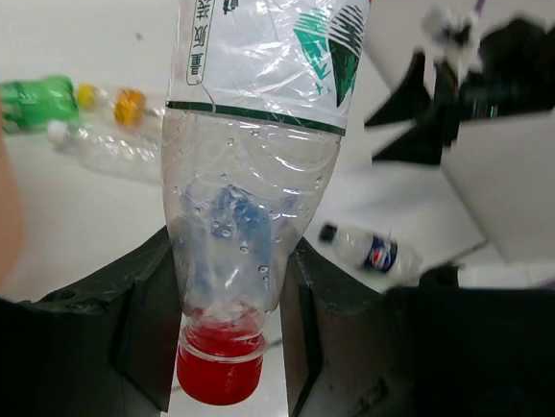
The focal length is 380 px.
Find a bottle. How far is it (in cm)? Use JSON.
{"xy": [361, 249], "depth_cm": 56.0}
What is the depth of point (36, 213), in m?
0.468
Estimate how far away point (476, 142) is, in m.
0.716
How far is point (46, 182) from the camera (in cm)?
49.1
